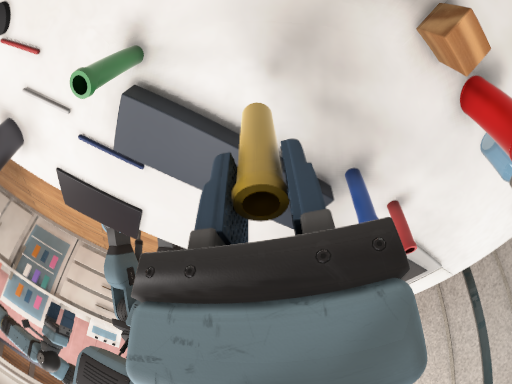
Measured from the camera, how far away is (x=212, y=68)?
0.199 metres

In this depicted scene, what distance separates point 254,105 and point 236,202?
0.290 feet

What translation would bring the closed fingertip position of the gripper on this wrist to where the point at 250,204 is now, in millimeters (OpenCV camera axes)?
(-7, 20, -17)

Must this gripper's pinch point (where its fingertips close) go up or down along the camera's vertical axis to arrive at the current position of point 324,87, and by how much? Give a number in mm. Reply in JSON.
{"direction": "up", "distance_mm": 98}

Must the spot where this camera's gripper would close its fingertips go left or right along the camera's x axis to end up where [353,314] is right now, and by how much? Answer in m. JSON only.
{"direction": "right", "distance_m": 0.021}

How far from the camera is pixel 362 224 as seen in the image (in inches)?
2.48

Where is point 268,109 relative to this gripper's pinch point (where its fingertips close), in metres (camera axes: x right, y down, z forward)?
(0.005, -0.049, 0.026)

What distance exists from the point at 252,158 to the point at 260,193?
0.022 m

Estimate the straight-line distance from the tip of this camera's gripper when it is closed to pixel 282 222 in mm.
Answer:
213

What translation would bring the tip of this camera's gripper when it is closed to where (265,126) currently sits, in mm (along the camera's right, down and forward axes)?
(2, -28, 0)

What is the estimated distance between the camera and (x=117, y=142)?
236mm

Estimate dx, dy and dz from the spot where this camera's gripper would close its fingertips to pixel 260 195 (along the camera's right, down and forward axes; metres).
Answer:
(-0.002, 0.015, -0.011)

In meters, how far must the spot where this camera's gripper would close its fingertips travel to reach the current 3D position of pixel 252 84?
0.129

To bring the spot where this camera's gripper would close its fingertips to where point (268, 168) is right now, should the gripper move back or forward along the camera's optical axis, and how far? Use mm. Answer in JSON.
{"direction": "back", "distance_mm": 29}

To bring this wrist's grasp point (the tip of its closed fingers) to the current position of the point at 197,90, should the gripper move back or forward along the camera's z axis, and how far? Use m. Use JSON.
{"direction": "forward", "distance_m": 0.087}

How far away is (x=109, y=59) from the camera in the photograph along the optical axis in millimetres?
137

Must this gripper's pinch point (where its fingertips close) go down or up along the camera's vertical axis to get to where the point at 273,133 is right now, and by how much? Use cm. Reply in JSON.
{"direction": "up", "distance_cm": 2.3}

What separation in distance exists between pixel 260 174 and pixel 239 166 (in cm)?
2.1

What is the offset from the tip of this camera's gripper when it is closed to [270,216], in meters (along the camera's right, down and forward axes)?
(0.003, 0.025, -0.023)

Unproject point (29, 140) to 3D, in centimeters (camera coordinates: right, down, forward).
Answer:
(-46.5, -10.6, 26.3)
